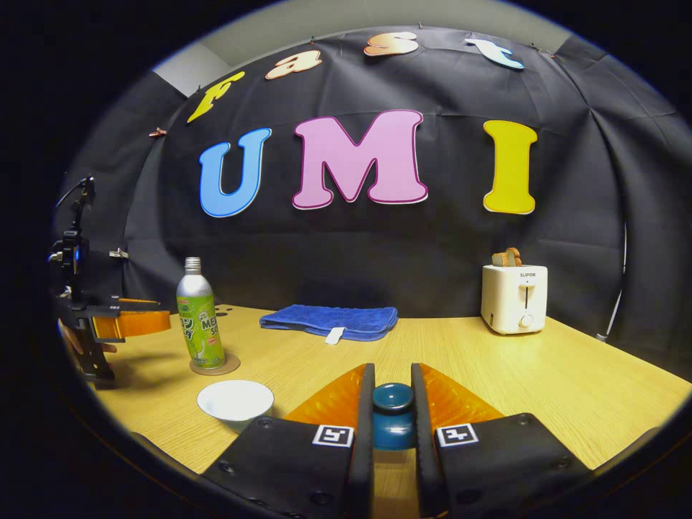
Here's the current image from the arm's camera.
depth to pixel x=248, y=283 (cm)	77.8
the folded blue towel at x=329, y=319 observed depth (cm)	61.2
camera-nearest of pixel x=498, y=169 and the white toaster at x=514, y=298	white toaster at x=514, y=298
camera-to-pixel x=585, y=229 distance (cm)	40.1
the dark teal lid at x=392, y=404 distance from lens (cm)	9.4
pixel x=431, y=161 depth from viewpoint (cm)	53.6
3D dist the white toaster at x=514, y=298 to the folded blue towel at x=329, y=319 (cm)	46.8
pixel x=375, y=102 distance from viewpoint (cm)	54.1
